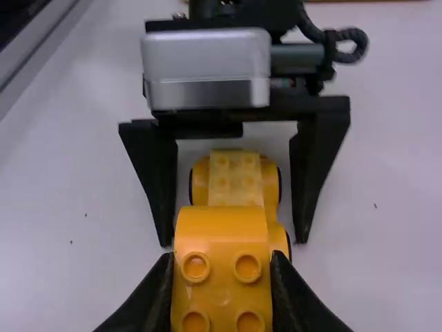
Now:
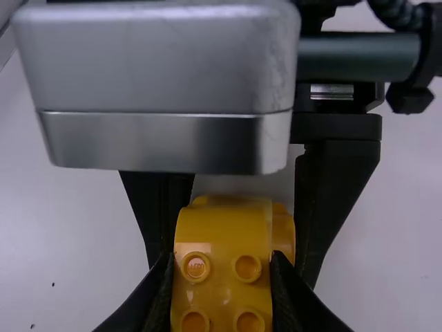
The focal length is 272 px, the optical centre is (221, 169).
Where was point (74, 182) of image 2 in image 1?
[98, 150]
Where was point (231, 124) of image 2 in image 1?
moved
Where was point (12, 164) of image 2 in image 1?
[49, 140]
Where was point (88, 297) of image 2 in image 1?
[113, 223]
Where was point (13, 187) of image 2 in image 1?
[50, 155]
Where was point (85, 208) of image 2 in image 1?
[108, 166]
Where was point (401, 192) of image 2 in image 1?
[343, 148]
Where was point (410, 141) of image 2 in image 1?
hidden
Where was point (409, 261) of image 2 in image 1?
[348, 190]
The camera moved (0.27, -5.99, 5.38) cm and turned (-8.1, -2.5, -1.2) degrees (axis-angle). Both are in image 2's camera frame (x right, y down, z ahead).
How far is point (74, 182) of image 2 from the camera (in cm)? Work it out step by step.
Match in image 1: (98, 150)
Lens distortion: small
Corrected for the turn = (98, 150) rotated by (8.1, 2.5, 1.2) degrees = (111, 109)
Parallax in y = 109 - 182 = -73 px
Pixels from centre = 109 - 169 = -60 px
Depth = (focal length × move down - pixels from centre × move ahead) / parallax = (272 × (-5.99) - (-60) × 5.38) / (-73) = (-1629.28 - (-322.8)) / (-73) = -1306.48 / (-73) = 17.9 cm
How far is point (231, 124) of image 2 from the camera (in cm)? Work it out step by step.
Match in image 1: it moved, so can't triangulate
Estimated depth ≈ 5.7 cm
